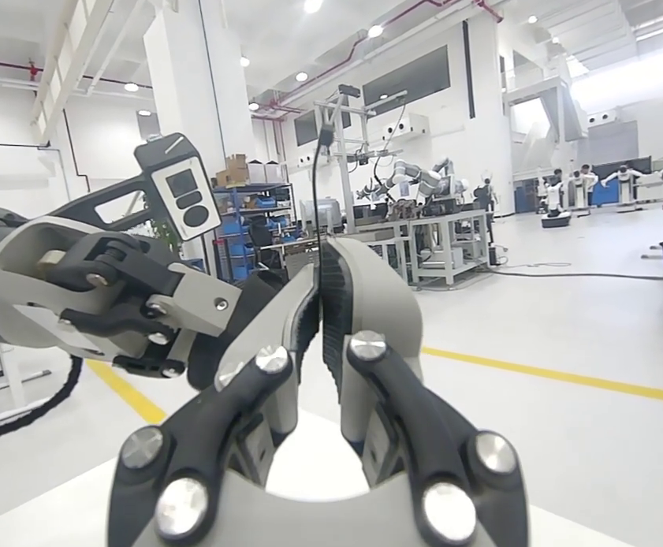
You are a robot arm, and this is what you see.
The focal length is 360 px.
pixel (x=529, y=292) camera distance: 3.44 m
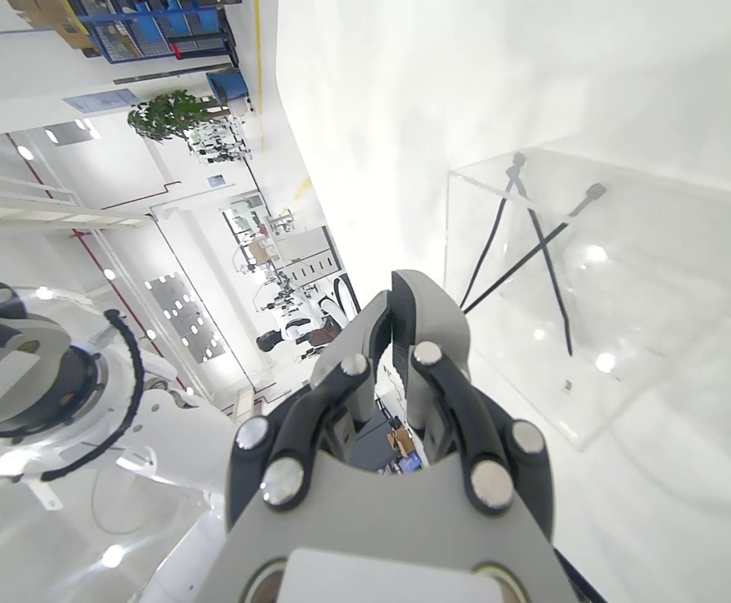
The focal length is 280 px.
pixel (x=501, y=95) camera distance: 0.12 m
